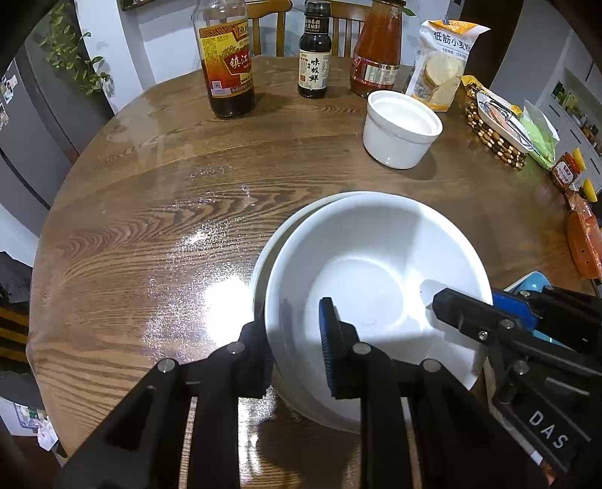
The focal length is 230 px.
1. From the camera, how far is the point at column 405, row 299?
A: 30.6 centimeters
B: 14.3 centimeters
B
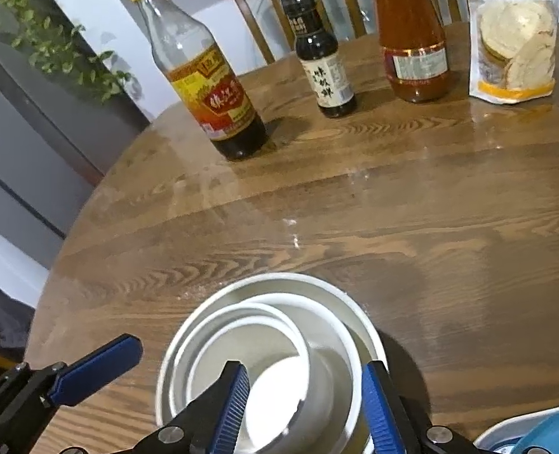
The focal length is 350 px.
2. From the camera, how far is the point at column 508, row 322?
A: 24.5 centimeters
B: 17.3 centimeters
B
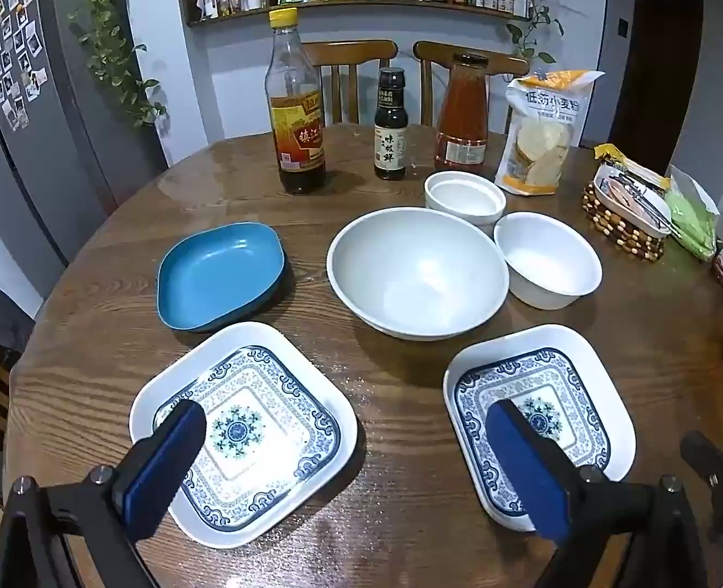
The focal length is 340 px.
3. From the camera, how far is the point at column 463, row 46?
A: 101.4 centimeters
B: 69.7 centimeters
A
